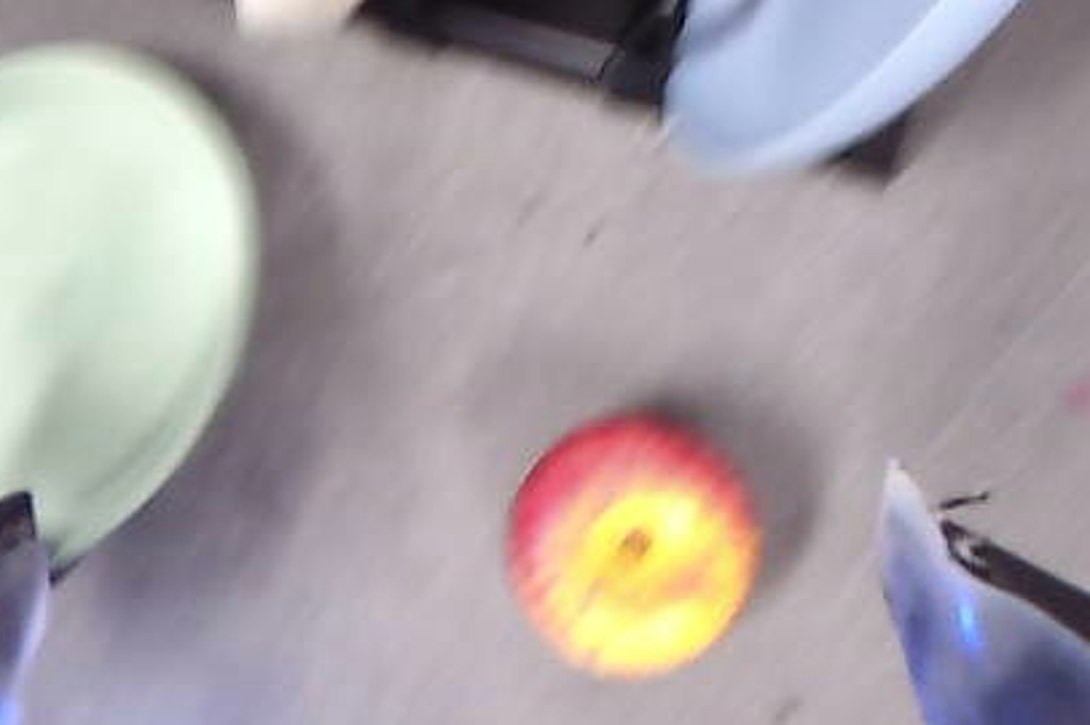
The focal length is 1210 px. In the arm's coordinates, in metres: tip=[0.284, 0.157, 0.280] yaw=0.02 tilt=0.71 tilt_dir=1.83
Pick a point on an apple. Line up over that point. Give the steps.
Apple: at (634, 543)
Where the gripper would land: (630, 630)
Offset right in the image: about 0.005 m
Offset up in the image: about 0.020 m
Image right, in the arm's axes = (cos(yaw), sin(yaw)) = (cos(0.02), sin(0.02)) = (1.000, 0.020)
Image up, in the arm's axes = (-sin(yaw), cos(yaw)) = (-0.020, 1.000)
Move = offset right * image right + offset up * image up = 0.005 * (1.000, 0.020) + 0.020 * (-0.020, 1.000) = (0.005, 0.020) m
Goal = tip + move = (0.284, 0.157) + (0.005, 0.020) = (0.289, 0.177) m
Distance to move = sqrt(0.005^2 + 0.020^2) = 0.021 m
Lined up already (within 0.02 m)? 0.021 >= 0.02, so no
